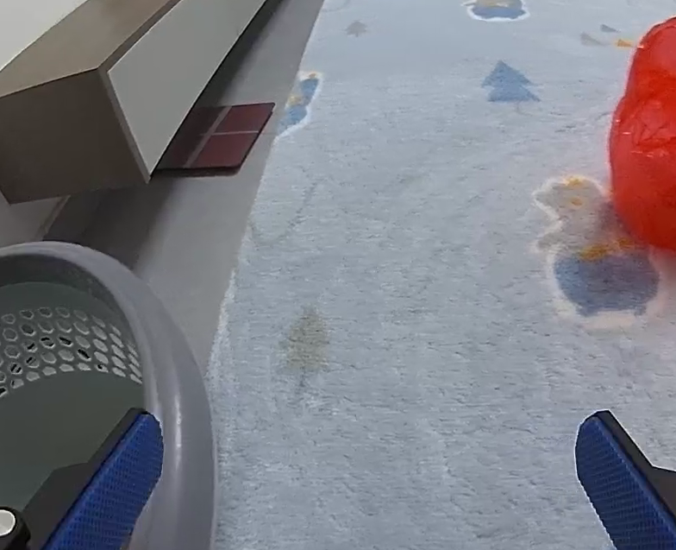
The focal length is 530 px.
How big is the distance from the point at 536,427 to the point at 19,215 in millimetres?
964

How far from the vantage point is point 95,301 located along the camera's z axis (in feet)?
0.76

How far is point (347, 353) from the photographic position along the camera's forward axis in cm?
19.2

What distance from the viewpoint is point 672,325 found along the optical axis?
173mm

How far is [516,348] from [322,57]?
0.908ft

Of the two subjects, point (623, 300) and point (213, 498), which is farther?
point (623, 300)

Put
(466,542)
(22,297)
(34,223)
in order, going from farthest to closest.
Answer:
(34,223), (22,297), (466,542)

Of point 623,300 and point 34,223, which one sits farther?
point 34,223

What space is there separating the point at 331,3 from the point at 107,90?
0.36m

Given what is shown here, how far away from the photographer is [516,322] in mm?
188

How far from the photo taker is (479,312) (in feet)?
0.64

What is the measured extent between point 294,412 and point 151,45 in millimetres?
757

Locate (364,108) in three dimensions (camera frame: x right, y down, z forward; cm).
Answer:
(1.5, -10.0, 30.8)

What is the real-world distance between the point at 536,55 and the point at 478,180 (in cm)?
15.6

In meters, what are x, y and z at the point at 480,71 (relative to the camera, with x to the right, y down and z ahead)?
(0.093, -0.135, 0.323)

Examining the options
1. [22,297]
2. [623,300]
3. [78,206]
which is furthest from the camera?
[78,206]

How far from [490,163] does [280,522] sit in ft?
0.63

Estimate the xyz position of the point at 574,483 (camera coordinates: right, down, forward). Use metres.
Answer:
(0.072, 0.065, 0.143)

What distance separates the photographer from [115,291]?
0.20m

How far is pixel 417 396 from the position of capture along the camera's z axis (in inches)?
6.88

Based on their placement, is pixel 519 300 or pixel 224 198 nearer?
pixel 519 300

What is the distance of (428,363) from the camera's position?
7.20 inches

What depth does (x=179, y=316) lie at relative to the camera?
83.7 cm
